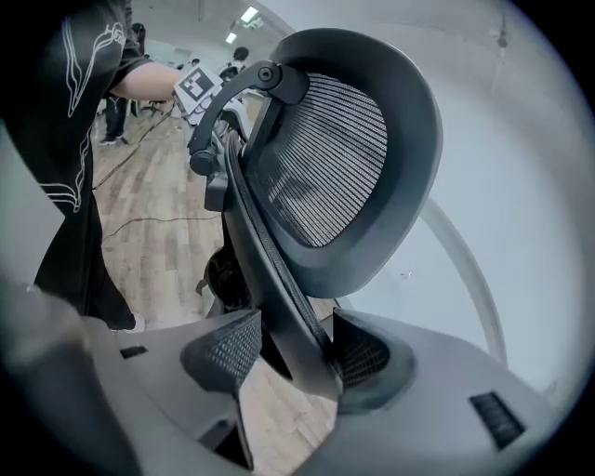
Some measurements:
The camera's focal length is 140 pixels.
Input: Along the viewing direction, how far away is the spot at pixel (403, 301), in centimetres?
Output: Around 106 cm
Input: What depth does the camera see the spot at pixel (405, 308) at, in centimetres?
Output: Around 104 cm
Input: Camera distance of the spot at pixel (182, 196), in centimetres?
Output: Around 119 cm
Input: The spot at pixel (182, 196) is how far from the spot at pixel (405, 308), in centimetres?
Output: Around 246 cm
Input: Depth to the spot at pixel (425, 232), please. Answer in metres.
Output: Around 0.98 m
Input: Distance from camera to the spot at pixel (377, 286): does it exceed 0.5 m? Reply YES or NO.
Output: YES
